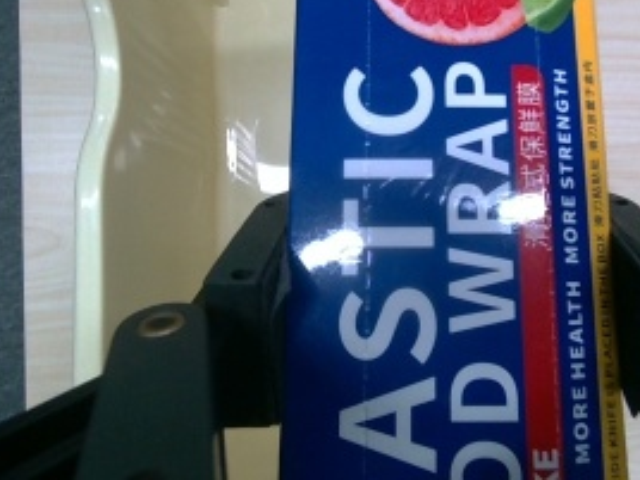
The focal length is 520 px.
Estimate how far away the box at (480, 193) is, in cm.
8.8
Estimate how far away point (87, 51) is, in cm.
34.5
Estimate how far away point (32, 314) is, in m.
0.33
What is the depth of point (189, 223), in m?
0.29
